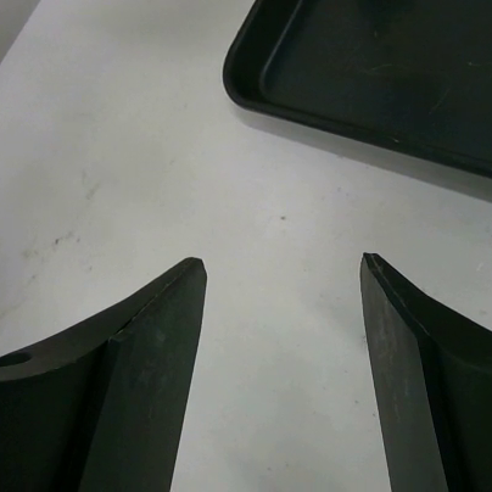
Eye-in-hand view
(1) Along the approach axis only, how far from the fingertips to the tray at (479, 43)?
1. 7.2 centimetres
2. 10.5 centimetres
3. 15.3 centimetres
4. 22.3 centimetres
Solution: 3. 15.3 centimetres
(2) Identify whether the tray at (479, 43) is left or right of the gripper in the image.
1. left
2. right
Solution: 2. right
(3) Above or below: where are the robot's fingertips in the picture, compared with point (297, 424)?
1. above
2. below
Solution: 1. above
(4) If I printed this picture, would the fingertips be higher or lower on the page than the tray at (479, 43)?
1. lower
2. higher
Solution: 1. lower
